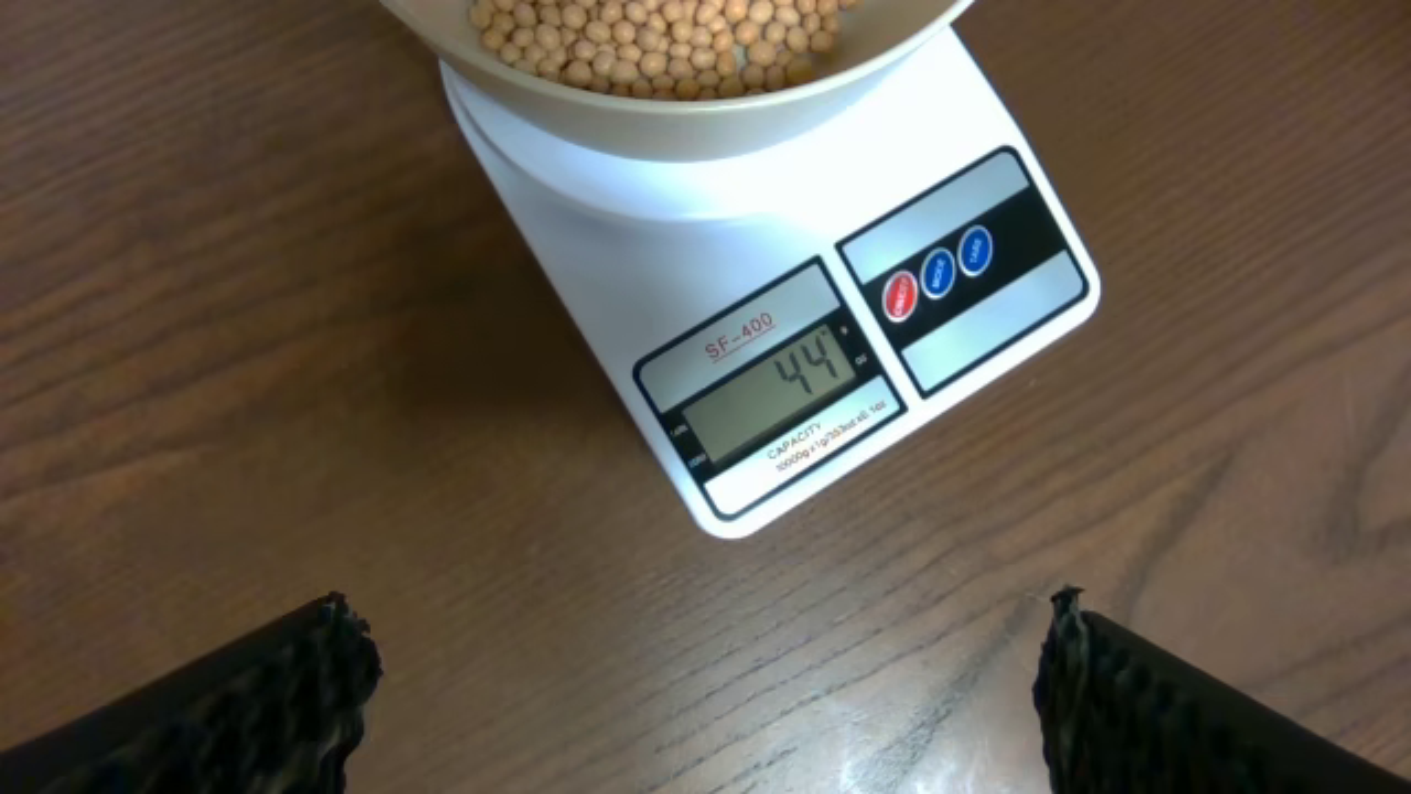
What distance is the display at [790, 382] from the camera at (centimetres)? 21.6 centimetres.
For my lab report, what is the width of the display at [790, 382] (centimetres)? 1.9 centimetres.
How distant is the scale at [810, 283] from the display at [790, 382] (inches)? 1.2 inches.
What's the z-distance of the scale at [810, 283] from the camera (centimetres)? 21.7 centimetres.
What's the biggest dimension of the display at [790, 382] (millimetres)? 51 millimetres.
